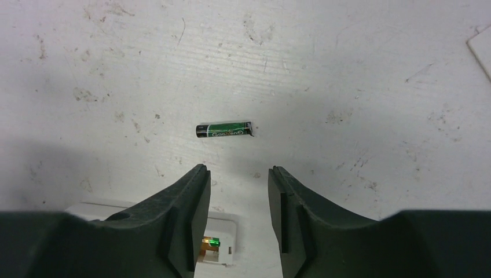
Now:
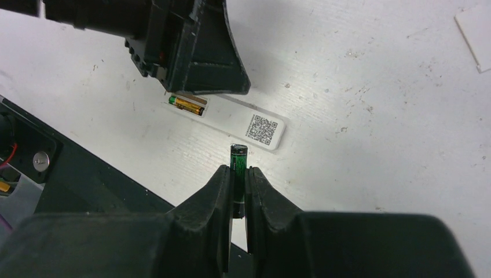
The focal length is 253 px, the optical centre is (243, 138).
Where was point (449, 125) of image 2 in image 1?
[476, 188]
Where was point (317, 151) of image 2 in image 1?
hidden
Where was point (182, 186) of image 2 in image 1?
out of view
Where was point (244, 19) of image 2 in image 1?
[170, 92]
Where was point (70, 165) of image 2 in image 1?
out of view
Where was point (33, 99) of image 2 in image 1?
out of view
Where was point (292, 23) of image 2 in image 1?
[241, 87]
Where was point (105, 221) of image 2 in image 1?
on the gripper
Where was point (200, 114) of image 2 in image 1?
hidden
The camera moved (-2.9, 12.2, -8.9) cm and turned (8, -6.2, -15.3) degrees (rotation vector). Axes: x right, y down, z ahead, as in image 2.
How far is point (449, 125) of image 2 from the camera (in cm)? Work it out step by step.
In image 1: (476, 188)
Lens distortion: small
With the camera's turn undone = (476, 188) rotated by (-8, 6.2, 15.3) degrees = (518, 310)
Parallax in y = 310 - 125 = 185 px
Pixels from centre = 310 - 138 = 172 px
Depth = (focal length · move down - pixels from centre · move ahead) / parallax = (253 · 12.2 - 172 · (-8.9)) / 185 = (3086.6 - (-1530.8)) / 185 = 4617.4 / 185 = 25.0 cm
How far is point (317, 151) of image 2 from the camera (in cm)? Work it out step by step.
In image 1: hidden, so can't triangulate
Estimated depth ≈ 27.7 cm
